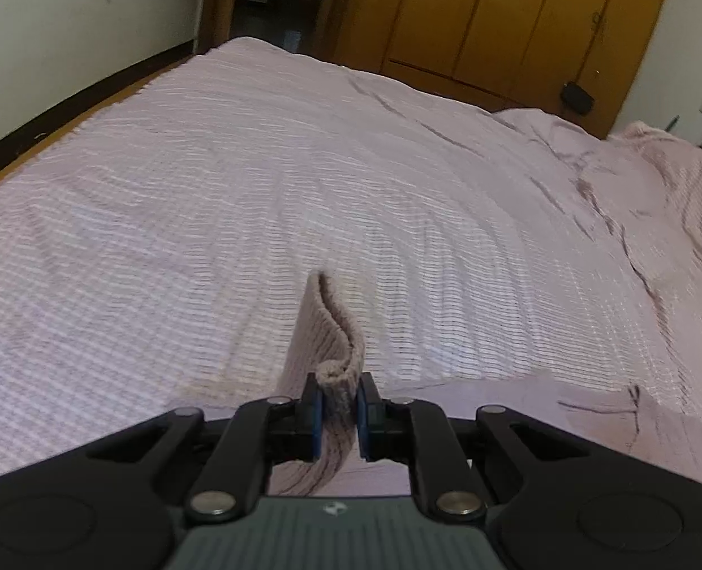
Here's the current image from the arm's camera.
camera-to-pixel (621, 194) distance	100.0 centimetres
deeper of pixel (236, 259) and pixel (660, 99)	Pixel (660, 99)
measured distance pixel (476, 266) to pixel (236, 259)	33.1 centimetres
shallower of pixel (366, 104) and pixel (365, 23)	Pixel (366, 104)
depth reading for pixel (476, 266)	58.4 centimetres
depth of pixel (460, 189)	76.7 centimetres
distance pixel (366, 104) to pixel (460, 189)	40.3 centimetres
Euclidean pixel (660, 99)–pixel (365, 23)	192.8 centimetres
